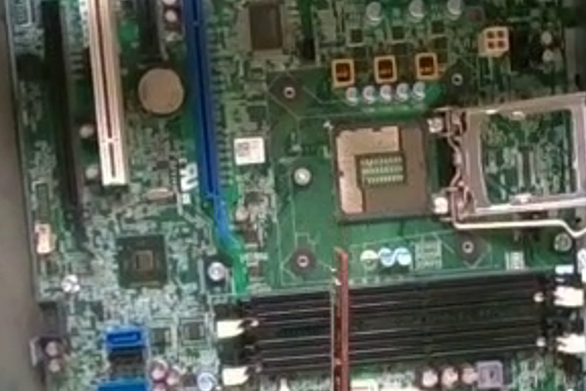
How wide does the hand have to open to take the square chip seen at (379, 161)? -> 4.0 cm
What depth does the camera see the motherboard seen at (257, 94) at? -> 35.6 cm
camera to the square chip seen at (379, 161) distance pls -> 35.8 cm
